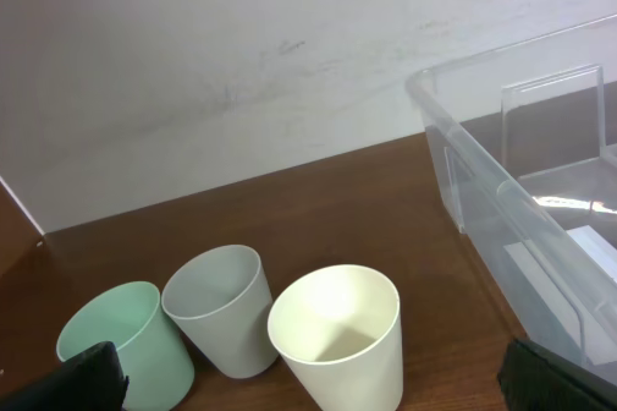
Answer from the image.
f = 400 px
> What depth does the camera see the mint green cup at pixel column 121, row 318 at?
32.5 centimeters
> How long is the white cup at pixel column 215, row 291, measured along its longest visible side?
10.1 centimeters
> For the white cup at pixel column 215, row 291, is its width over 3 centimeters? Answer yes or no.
yes
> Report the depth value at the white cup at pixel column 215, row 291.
33.2 centimeters
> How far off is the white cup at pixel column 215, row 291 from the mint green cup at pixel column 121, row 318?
7.9 centimeters
